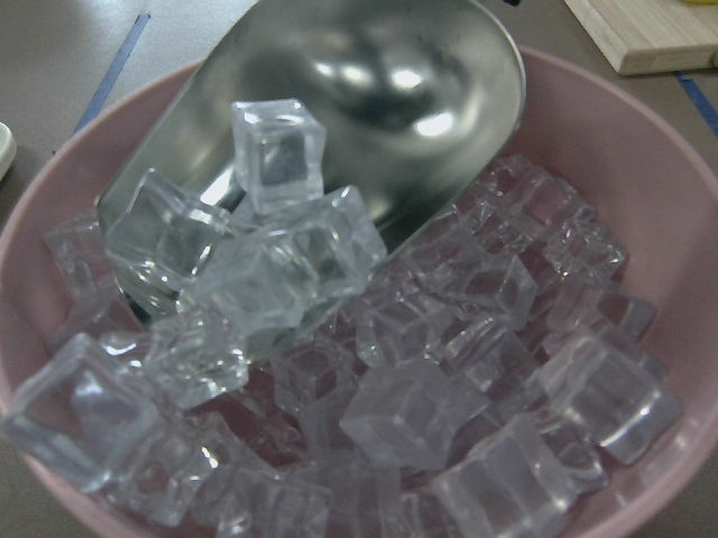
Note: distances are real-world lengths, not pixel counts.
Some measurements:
est. distance point x=712, y=518 to point x=680, y=99 ... 10.3 inches.
depth at point x=526, y=184 ... 8.1 inches.
distance from camera to point x=712, y=518 ... 7.1 inches.
range to point x=515, y=119 ... 7.0 inches.
